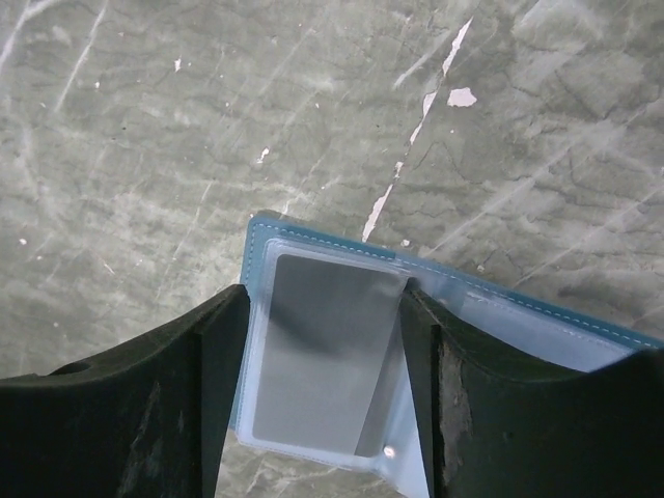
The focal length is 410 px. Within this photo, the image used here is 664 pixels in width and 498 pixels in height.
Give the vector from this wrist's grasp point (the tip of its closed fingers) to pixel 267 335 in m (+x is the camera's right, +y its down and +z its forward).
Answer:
(-0.026, 0.019, 0.015)

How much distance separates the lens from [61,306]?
202mm

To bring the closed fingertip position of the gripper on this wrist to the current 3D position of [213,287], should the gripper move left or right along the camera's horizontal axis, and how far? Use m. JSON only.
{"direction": "left", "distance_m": 0.052}

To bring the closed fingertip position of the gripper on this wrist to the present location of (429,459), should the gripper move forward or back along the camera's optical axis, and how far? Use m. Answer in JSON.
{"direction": "back", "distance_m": 0.051}

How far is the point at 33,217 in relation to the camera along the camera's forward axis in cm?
19.1

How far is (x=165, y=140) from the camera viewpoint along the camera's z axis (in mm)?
164

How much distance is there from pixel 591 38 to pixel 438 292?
0.309 ft

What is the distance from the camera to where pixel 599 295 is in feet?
0.47

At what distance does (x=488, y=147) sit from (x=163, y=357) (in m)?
0.12

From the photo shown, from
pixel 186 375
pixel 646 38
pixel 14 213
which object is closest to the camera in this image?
pixel 186 375

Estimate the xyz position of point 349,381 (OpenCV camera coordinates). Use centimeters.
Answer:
(0.4, 5.6, 16.8)

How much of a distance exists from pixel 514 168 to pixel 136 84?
146mm

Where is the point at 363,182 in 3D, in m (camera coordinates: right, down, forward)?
(0.009, -0.024, 0.150)

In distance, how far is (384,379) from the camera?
166 millimetres

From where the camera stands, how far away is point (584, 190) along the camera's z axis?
0.13 metres

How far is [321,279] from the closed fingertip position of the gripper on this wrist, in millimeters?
7

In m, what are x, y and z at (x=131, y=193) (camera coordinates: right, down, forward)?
(-0.090, -0.023, 0.175)

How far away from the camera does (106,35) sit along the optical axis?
15.7cm

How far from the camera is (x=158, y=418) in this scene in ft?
0.24

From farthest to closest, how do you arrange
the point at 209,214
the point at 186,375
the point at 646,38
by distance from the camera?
the point at 209,214
the point at 646,38
the point at 186,375

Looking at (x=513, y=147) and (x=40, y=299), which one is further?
(x=40, y=299)

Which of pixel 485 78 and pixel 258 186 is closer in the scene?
pixel 485 78

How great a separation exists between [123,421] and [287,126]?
0.12 m

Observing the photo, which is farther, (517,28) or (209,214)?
(209,214)

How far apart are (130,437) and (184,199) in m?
0.12

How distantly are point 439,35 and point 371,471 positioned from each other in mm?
181

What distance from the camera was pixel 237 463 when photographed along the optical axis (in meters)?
0.20
